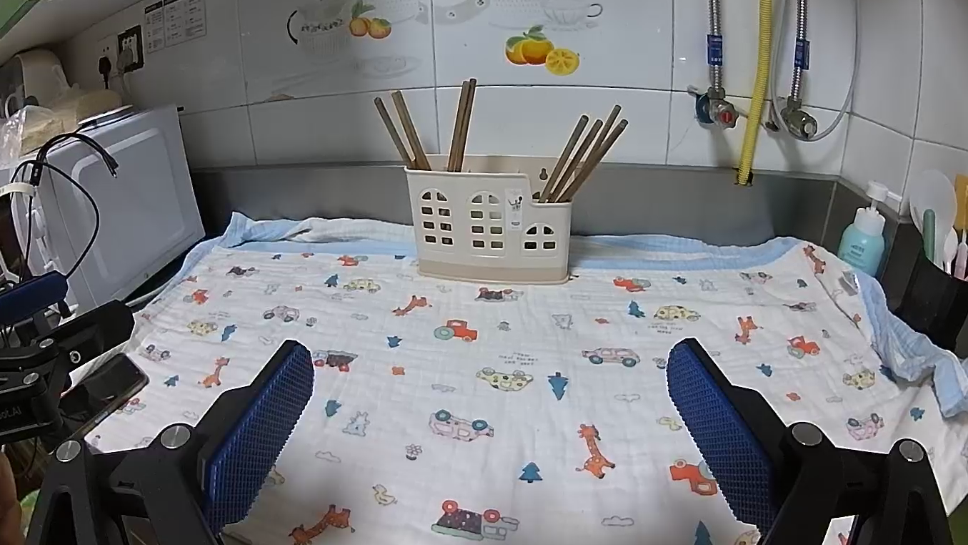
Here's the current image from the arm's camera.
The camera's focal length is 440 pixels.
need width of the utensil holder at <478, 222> Approximately 18.9 cm
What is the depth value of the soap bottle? Approximately 41.6 cm
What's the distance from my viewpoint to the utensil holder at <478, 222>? Approximately 51.6 cm
